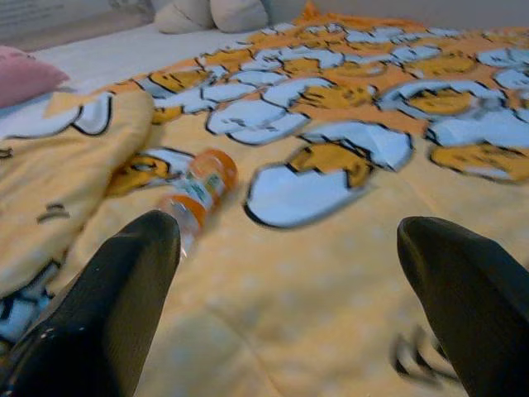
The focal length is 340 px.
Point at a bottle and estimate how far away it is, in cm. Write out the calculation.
Pixel: (210, 177)
Opposite edges: (172, 184), (212, 211)
Span in the image = √((212 - 172)² + (211 - 184)²) = 48 px
Physical span ≈ 5.1 cm
Depth = focal length · physical span / span in the image = 340 · 5.1 / 48 = 36.1 cm
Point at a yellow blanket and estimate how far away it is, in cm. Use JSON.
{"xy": [357, 124], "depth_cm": 48.2}
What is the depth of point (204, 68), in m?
0.791
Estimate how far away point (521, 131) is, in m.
0.435
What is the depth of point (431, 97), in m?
0.549
